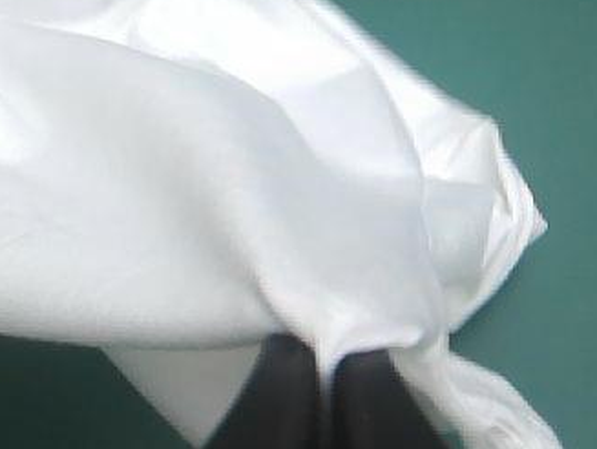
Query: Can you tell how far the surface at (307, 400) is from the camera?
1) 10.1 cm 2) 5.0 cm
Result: 1
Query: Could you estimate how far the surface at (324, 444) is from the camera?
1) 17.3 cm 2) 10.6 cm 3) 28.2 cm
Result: 2
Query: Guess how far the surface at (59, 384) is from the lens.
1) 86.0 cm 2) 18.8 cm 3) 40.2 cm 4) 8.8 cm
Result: 3
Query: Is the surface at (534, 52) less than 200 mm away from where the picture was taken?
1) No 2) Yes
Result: 1
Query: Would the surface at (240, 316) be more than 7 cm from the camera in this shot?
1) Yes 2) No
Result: 1
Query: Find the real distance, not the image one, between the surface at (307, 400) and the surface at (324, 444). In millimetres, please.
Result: 8 mm.
